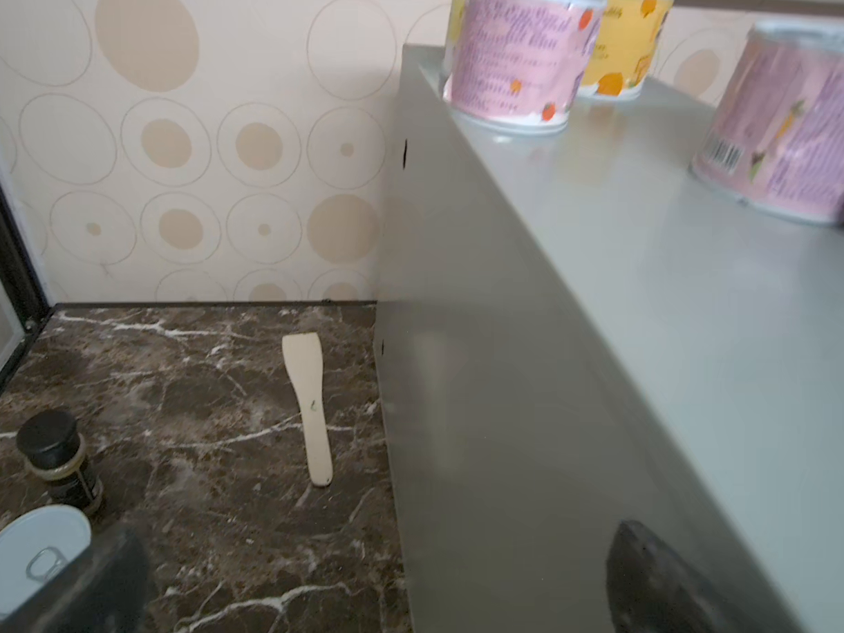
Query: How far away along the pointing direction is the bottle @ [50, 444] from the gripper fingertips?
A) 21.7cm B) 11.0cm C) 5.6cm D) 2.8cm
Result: A
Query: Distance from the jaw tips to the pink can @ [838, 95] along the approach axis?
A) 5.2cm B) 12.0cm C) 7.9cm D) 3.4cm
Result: B
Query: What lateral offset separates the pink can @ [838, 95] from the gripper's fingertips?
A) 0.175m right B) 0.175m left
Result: A
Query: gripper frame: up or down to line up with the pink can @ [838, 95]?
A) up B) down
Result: A
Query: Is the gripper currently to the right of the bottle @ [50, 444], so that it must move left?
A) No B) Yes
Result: B
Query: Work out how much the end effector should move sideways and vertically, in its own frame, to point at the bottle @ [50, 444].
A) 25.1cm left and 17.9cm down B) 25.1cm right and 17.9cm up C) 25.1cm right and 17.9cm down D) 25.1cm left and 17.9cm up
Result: A
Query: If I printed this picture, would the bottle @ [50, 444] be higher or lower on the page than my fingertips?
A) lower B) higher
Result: B
